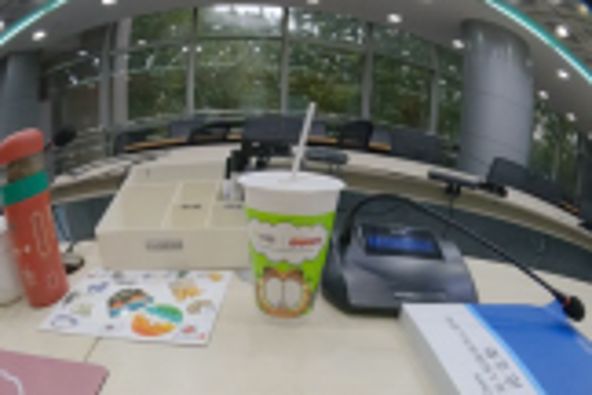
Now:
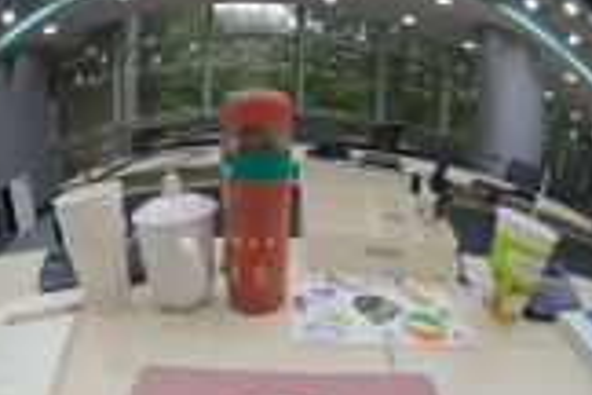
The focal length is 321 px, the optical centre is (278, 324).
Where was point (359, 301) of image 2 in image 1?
[118, 295]
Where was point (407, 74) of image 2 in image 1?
[401, 77]
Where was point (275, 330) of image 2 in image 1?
[37, 321]
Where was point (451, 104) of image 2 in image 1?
[440, 104]
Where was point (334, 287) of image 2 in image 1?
[110, 282]
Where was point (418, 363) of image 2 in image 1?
[112, 356]
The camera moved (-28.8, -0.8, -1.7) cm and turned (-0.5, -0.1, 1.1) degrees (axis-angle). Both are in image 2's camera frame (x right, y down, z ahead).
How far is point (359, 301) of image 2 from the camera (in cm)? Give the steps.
In image 1: (118, 295)
Lens distortion: too large to triangulate
Estimated depth ≈ 36.9 cm
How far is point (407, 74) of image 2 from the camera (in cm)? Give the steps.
In image 1: (401, 77)
Lens distortion: too large to triangulate
Estimated depth ≈ 361.0 cm
